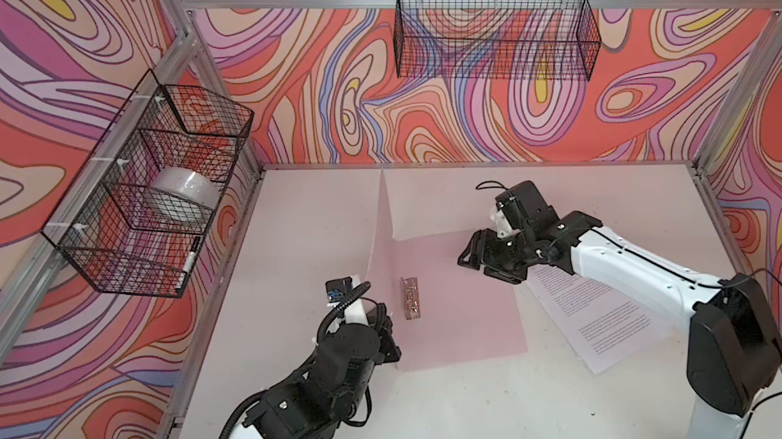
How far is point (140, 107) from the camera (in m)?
0.791
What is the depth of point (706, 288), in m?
0.511
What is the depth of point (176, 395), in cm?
90.3
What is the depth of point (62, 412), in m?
0.657
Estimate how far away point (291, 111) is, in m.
1.148
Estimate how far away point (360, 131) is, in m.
1.200
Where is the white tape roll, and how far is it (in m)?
(178, 192), 0.725 m
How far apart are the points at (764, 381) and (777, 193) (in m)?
0.644
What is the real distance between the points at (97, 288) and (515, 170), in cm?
92.5
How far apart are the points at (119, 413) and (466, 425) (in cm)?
57.3
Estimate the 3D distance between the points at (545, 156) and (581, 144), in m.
0.098
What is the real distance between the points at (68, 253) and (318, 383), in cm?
38.6
